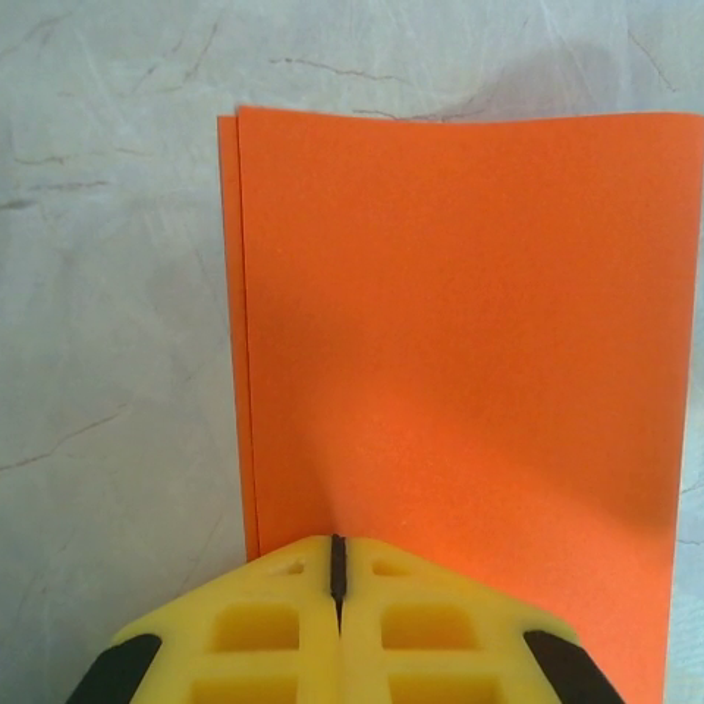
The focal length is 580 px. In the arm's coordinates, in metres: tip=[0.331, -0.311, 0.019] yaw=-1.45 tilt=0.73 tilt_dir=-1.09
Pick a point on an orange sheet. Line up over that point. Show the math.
Orange sheet: at (464, 297)
Spot straight below the gripper: (327, 564)
Offset right in the image ≈ 0.025 m
Offset up in the image ≈ 0.042 m
Image right, in the arm's axes = (cos(yaw), sin(yaw)) = (cos(-1.45), sin(-1.45)) = (0.121, -0.993)
Image up, in the arm's axes = (-sin(yaw), cos(yaw)) = (0.993, 0.121)
Move = offset right × image right + offset up × image up = 0.025 × (0.121, -0.993) + 0.042 × (0.993, 0.121) = (0.045, -0.020) m
New position = tip + move = (0.331, -0.311) + (0.045, -0.020) = (0.376, -0.331) m
Distance to move = √(0.045² + (-0.020)²) = 0.049 m
Lined up to begin with (within 0.02 m)? 0.049 ≥ 0.02, so no
